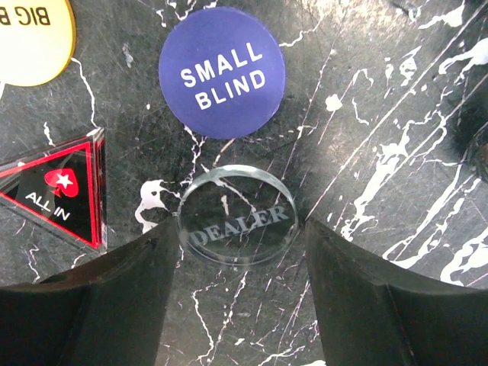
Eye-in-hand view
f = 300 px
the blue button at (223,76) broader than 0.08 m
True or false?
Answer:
false
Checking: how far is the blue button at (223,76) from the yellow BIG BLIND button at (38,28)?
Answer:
0.067 m
